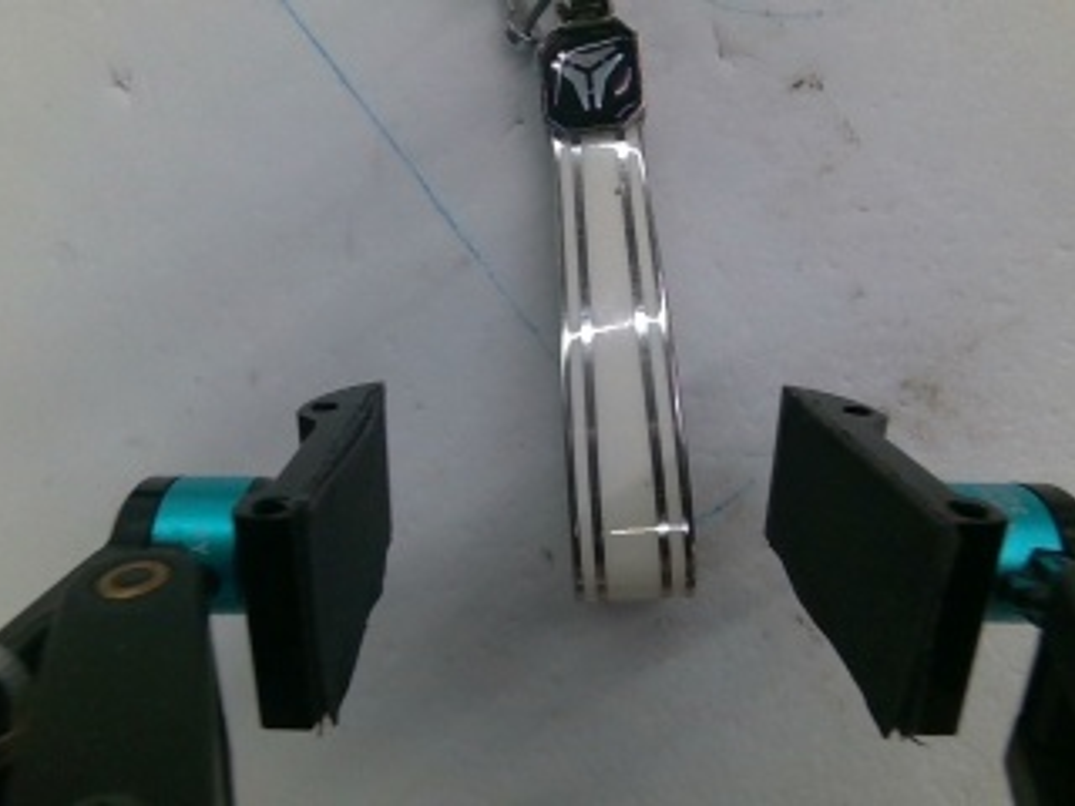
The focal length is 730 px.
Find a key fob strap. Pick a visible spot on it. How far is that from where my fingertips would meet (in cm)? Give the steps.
Where the fingertips would meet: pixel (573, 451), depth ≈ 11.4 cm
Key fob strap: pixel (623, 438), depth ≈ 10.4 cm
Ahead = object depth - fingertip depth = 10.4 - 11.4 = -1.0 cm
Right of the fingertips ≈ 0.6 cm
Down from the fingertips ≈ -0.2 cm
Straight-line distance = sqrt(ahead^2 + right^2 + down^2) = sqrt((-1.0)^2 + 0.6^2 + (-0.2)^2) = 1.2 cm
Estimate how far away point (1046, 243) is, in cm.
11.6
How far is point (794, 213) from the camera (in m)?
0.120
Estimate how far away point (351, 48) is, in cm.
12.8
